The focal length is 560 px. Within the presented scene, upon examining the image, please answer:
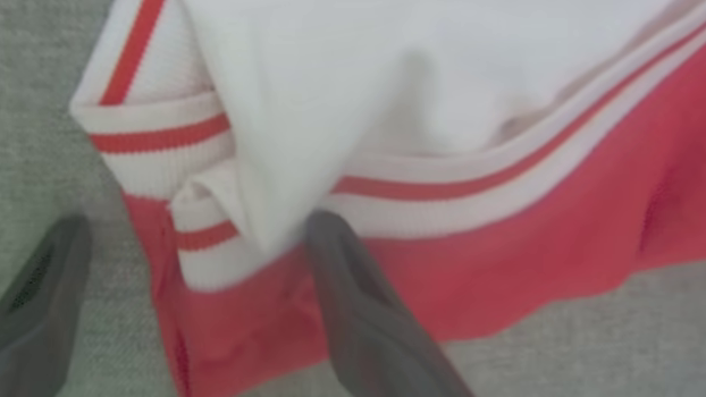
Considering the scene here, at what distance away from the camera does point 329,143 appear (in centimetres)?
9.6

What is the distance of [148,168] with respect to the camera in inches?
3.55

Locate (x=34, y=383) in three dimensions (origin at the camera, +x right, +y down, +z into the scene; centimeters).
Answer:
(-4.3, 2.6, 7.0)

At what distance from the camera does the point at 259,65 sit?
0.298 feet

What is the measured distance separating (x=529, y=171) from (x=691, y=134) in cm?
4.4

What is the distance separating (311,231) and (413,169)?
0.96 inches

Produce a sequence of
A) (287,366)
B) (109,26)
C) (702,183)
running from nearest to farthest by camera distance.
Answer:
(109,26), (287,366), (702,183)

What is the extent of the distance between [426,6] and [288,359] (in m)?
0.070

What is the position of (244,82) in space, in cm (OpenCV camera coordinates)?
(-1.8, -1.9, 9.0)

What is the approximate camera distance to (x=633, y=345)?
153 mm

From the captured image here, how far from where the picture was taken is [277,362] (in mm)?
108

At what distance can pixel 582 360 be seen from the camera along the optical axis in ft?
0.481

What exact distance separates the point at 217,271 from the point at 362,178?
3.2 centimetres

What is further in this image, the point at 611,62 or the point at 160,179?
the point at 611,62

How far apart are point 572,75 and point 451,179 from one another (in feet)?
0.107

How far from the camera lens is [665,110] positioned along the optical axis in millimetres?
132

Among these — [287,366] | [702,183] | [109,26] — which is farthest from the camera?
[702,183]

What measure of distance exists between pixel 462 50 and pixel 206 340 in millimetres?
70

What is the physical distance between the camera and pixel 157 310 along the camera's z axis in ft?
0.318

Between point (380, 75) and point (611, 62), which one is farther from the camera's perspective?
point (611, 62)

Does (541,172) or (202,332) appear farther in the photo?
(541,172)

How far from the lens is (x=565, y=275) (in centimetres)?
12.9

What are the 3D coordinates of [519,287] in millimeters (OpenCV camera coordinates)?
(33, 18, 125)
